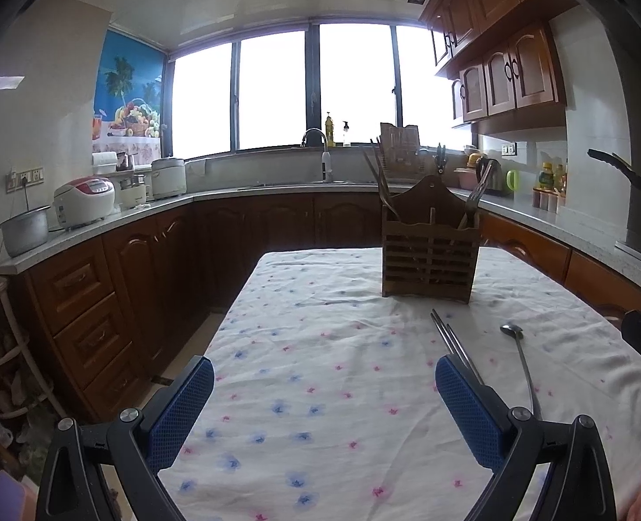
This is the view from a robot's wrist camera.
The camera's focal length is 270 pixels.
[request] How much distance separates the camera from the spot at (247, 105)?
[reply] Its depth is about 68.7 in.
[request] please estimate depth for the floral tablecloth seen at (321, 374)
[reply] 9.3 in from the camera.
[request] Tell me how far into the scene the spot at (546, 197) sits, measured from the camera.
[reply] Depth: 32.0 in.
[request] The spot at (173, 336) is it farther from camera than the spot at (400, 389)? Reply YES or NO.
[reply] YES
